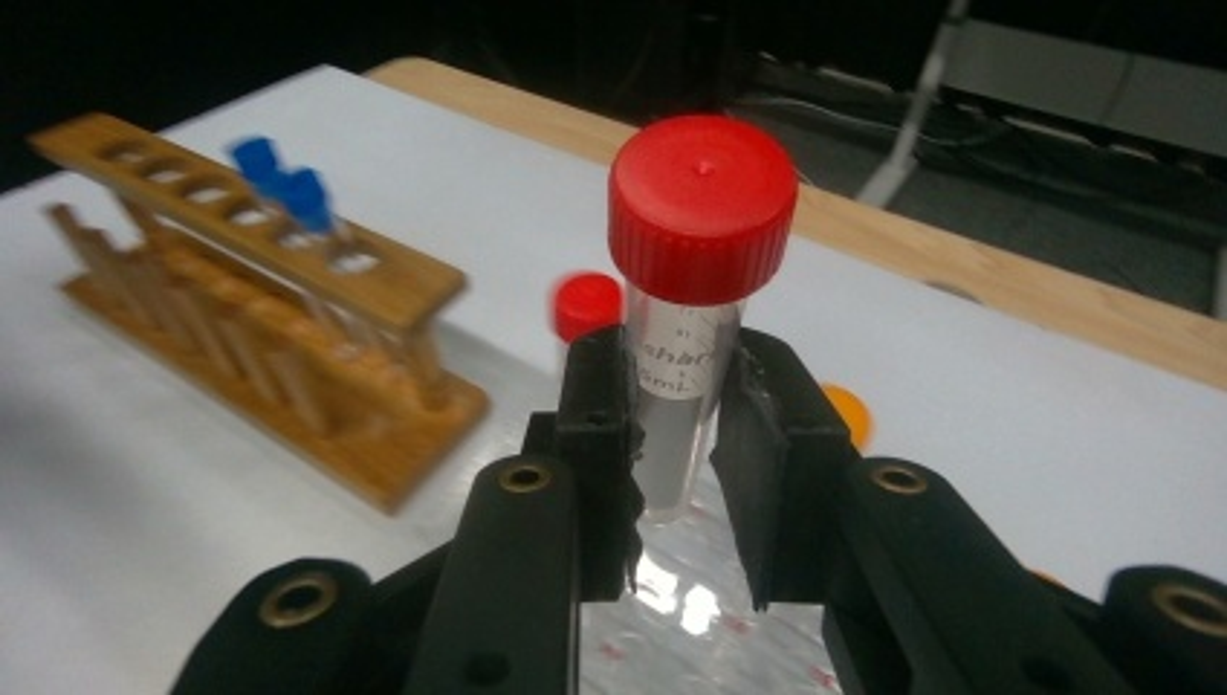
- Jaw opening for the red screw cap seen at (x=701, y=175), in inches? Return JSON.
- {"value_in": 0.6}
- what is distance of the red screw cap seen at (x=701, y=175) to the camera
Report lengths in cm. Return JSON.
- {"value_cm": 5.7}
